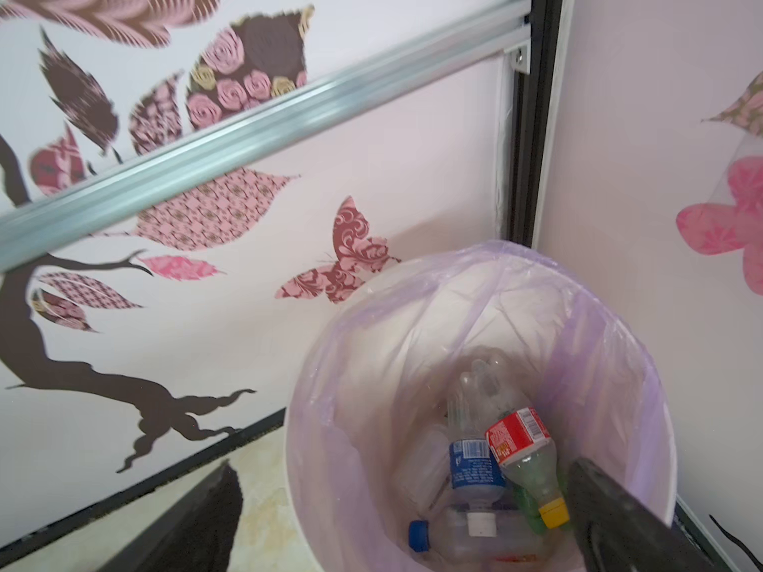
TCP lateral offset to the blue label at (x=474, y=469) (inches; count right as positive)	3.3
the blue label at (x=474, y=469) forward separation from the jaw tips along the gripper's axis (inches)	7.4
